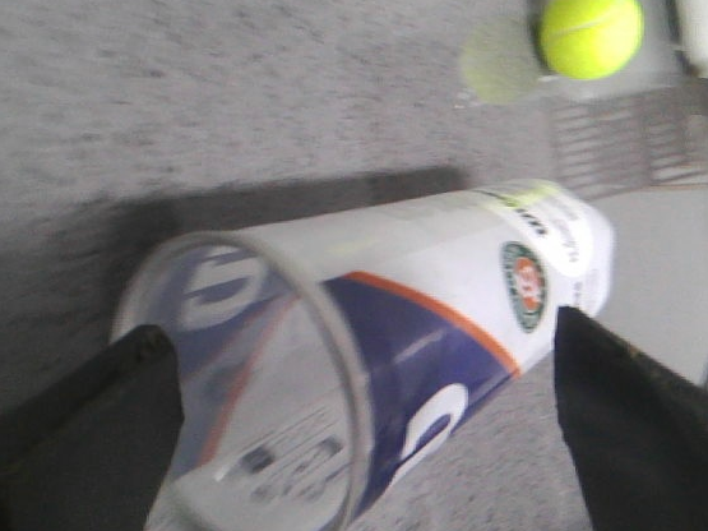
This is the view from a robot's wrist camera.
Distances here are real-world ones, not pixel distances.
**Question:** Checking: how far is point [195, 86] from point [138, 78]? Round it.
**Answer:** 2 cm

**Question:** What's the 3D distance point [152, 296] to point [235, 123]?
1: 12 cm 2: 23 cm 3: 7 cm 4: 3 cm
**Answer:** 3

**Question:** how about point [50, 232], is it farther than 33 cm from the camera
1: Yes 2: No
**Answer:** 2

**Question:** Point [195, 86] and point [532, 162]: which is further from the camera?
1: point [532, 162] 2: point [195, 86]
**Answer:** 1

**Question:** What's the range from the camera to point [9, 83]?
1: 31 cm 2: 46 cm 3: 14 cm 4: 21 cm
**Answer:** 3

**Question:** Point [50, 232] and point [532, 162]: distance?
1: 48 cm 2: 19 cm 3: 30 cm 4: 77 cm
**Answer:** 3

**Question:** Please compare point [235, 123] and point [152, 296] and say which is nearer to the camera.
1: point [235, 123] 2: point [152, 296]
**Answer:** 2

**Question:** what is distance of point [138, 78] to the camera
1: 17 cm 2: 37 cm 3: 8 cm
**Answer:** 1

